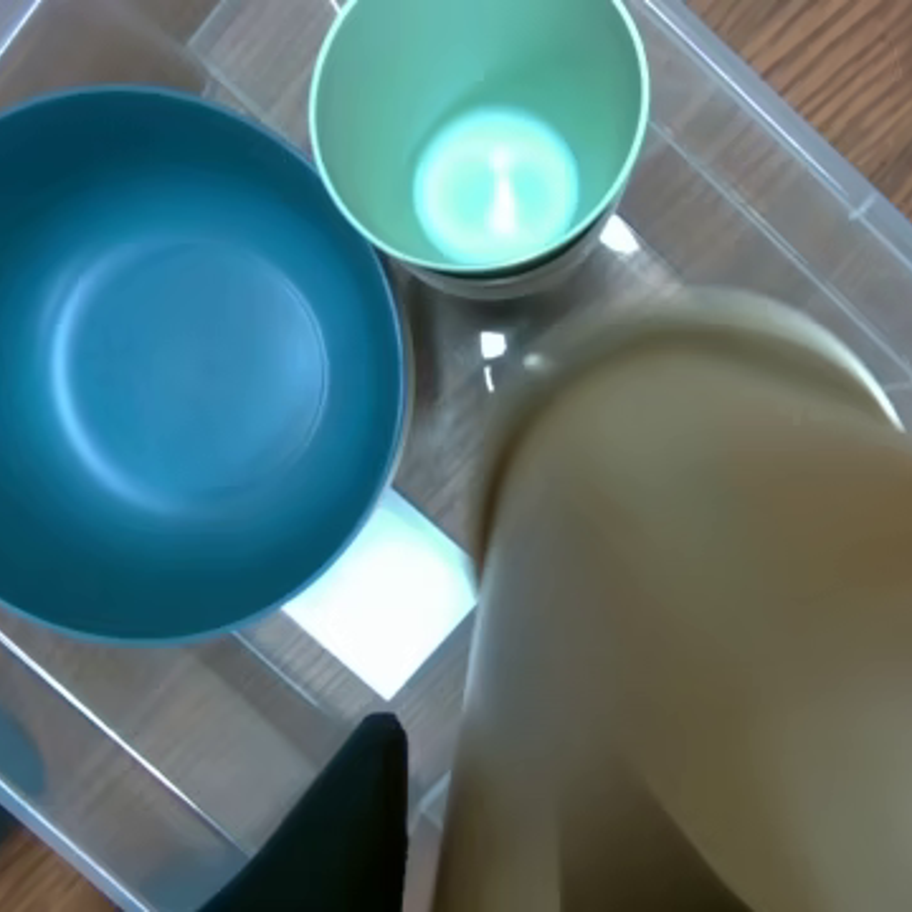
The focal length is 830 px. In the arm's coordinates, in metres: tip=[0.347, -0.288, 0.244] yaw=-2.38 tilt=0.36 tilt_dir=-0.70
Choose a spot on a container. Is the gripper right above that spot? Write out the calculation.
Container: pixel (188, 733)
Going straight down, the gripper lands at: (512, 481)
Gap right in the image ≈ -0.143 m
Gap up in the image ≈ -0.115 m
Image right, in the arm's axes = (cos(yaw), sin(yaw)) = (cos(-2.38), sin(-2.38)) = (-0.724, -0.690)
Image up, in the arm's axes = (-sin(yaw), cos(yaw)) = (0.690, -0.724)
Move = gap right × image right + gap up × image up = -0.143 × (-0.724, -0.690) + (-0.115) × (0.690, -0.724) = (0.024, 0.182) m
Target = tip + move = (0.347, -0.288) + (0.024, 0.182) = (0.371, -0.106) m
Distance to move = √(0.024² + 0.182²) = 0.184 m
Lined up (within 0.02 m)? 0.184 ≥ 0.02, so no
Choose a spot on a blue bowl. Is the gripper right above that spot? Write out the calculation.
Blue bowl: pixel (133, 340)
Going straight down, the gripper lands at: (512, 481)
Gap right in the image ≈ -0.143 m
Gap up in the image ≈ 0.056 m
Image right, in the arm's axes = (cos(yaw), sin(yaw)) = (cos(-2.38), sin(-2.38)) = (-0.724, -0.690)
Image up, in the arm's axes = (-sin(yaw), cos(yaw)) = (0.690, -0.724)
Move = gap right × image right + gap up × image up = -0.143 × (-0.724, -0.690) + 0.056 × (0.690, -0.724) = (0.142, 0.058) m
Target = tip + move = (0.347, -0.288) + (0.142, 0.058) = (0.489, -0.230) m
Distance to move = √(0.142² + 0.058²) = 0.153 m
Lined up (within 0.02 m)? 0.153 ≥ 0.02, so no
